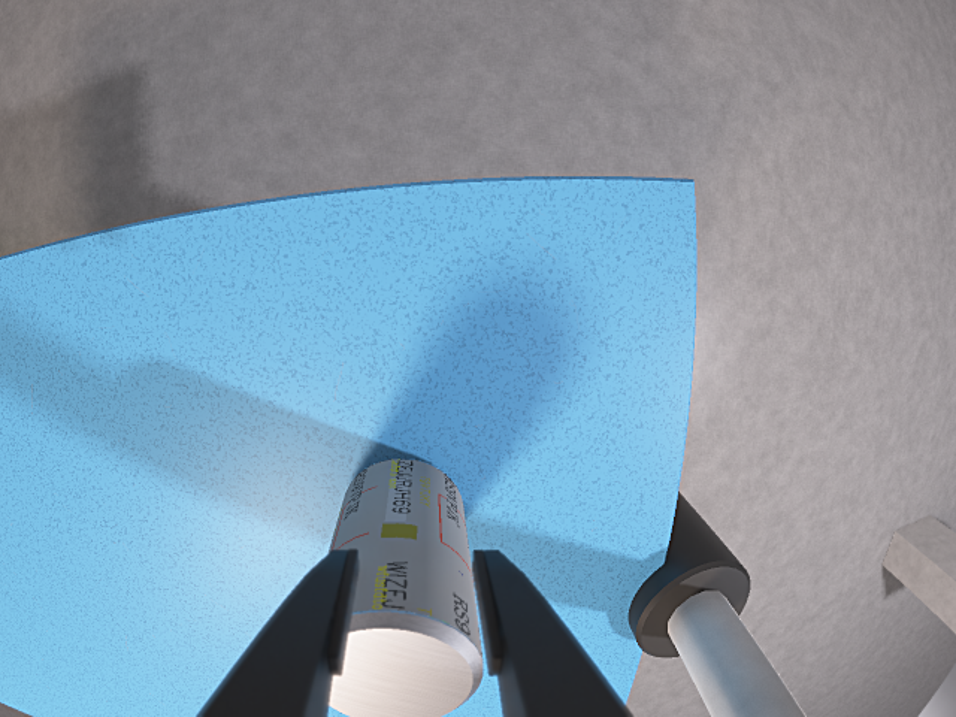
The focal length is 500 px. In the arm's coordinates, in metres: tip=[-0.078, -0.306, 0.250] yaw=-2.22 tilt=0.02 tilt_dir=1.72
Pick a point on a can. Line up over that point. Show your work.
Can: pixel (408, 595)
Spot straight below the gripper: (420, 369)
Error right in the image: about -0.002 m
Error up in the image: about -0.047 m
Image right, in the arm's axes = (cos(yaw), sin(yaw)) = (cos(-2.22), sin(-2.22)) = (-0.605, -0.797)
Image up, in the arm's axes = (-sin(yaw), cos(yaw)) = (0.797, -0.605)
Move = error right * image right + error up * image up = -0.002 * (-0.605, -0.797) + (-0.047) * (0.797, -0.605) = (-0.036, 0.030) m
Goal = tip + move = (-0.078, -0.306) + (-0.036, 0.030) = (-0.114, -0.276) m
Distance to move = sqrt((-0.036)^2 + 0.030^2) = 0.047 m
Lined up before moving (within 0.02 m)? 0.047 >= 0.02, so no
